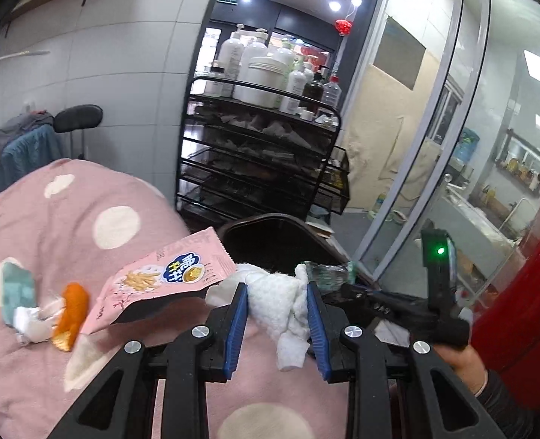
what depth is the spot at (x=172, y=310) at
Roughly 176 millimetres.
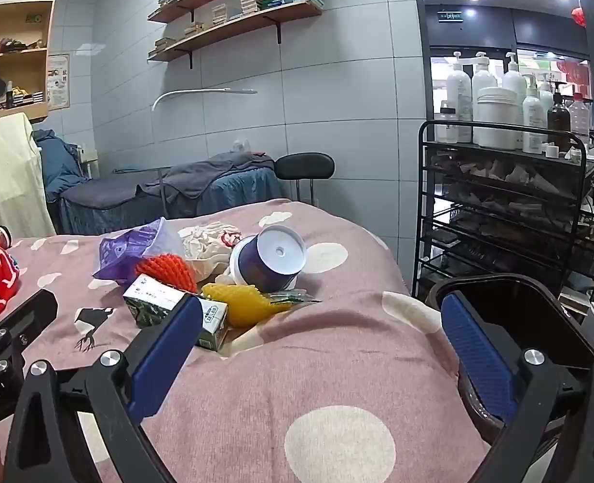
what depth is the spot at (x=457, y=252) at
Roughly 756 millimetres.
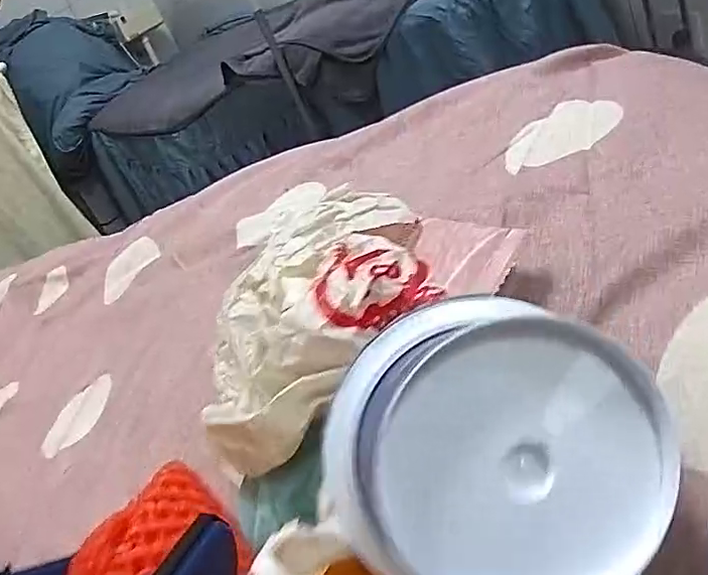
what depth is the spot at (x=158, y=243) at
Roughly 531 millimetres.
